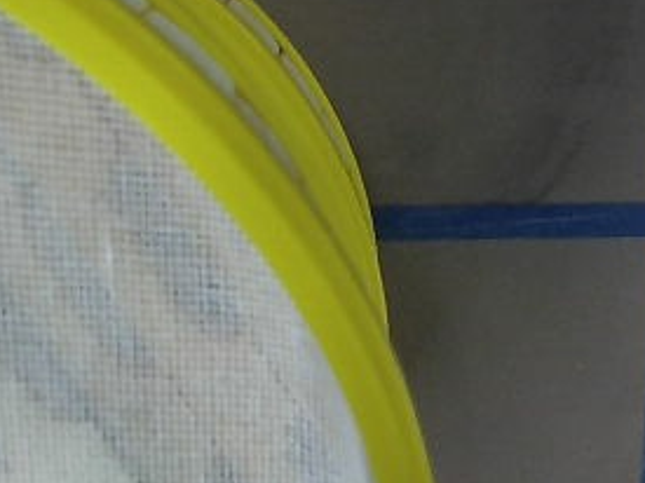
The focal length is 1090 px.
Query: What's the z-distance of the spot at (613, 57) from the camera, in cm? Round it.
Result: 32cm
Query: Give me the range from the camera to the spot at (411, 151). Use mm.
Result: 331mm
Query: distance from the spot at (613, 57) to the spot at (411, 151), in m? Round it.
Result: 0.07m
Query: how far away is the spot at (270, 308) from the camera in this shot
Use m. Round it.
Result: 0.19m
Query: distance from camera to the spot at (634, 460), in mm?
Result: 356mm
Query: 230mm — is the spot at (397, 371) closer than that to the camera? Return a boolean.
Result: true
